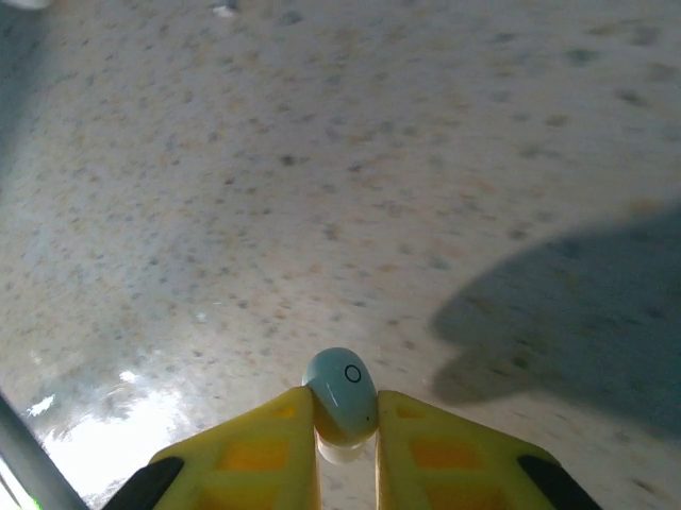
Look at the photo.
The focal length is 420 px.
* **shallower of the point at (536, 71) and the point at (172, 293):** the point at (536, 71)
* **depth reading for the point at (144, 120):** 5.7 in
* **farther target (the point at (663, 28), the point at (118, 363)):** the point at (118, 363)
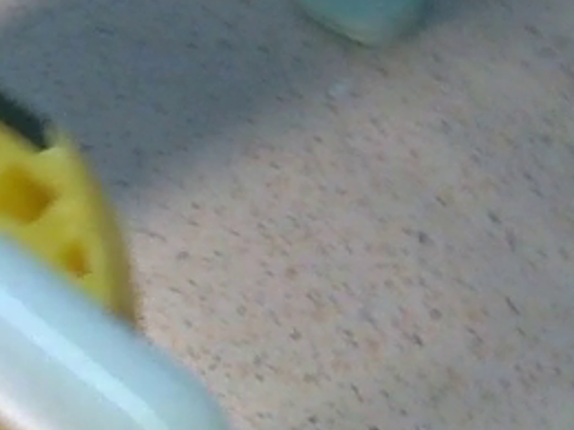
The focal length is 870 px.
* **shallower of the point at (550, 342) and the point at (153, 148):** the point at (550, 342)
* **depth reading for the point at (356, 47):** 14.6 in
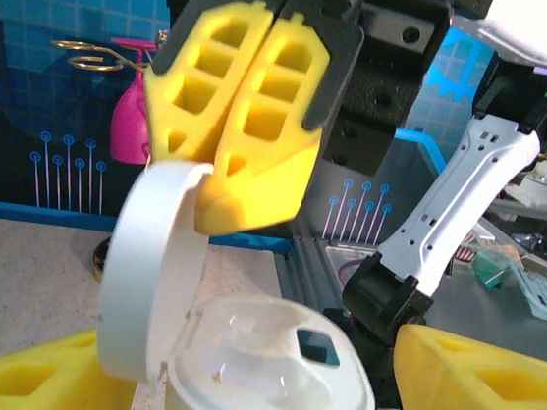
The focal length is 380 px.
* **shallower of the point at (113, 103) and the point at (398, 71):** the point at (398, 71)
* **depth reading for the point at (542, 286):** 28.5 in
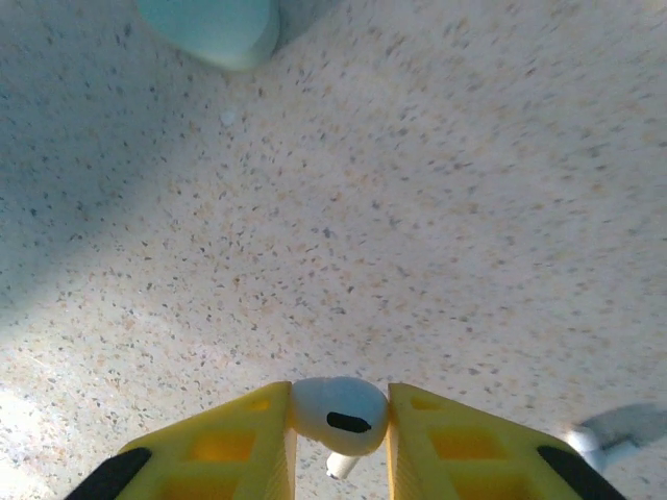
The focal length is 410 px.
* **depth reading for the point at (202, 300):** 8.2 in
